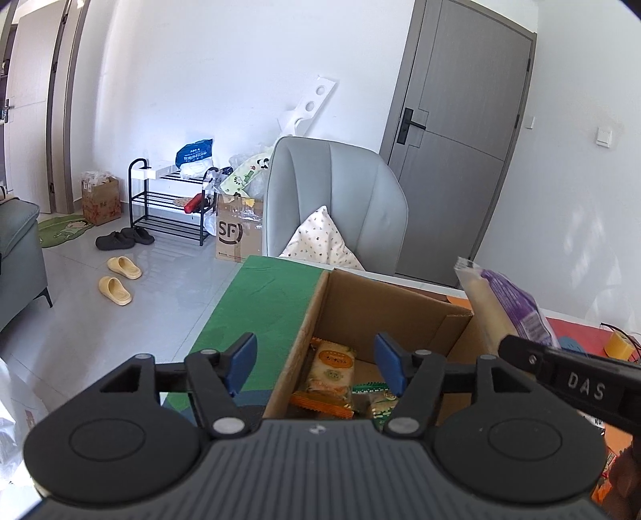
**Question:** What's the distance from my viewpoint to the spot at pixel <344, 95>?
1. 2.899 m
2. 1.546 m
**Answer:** 2. 1.546 m

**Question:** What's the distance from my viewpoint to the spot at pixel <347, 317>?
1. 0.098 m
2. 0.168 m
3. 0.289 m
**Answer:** 3. 0.289 m

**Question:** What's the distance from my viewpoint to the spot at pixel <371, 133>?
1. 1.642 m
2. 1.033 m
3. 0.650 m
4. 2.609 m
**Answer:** 1. 1.642 m

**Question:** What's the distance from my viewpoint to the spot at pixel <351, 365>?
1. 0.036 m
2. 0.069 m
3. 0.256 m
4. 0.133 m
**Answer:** 3. 0.256 m

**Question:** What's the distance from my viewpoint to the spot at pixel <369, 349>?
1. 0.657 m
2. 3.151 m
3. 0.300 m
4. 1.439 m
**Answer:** 3. 0.300 m

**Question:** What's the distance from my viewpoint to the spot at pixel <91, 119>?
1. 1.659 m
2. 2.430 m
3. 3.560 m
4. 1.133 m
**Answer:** 1. 1.659 m

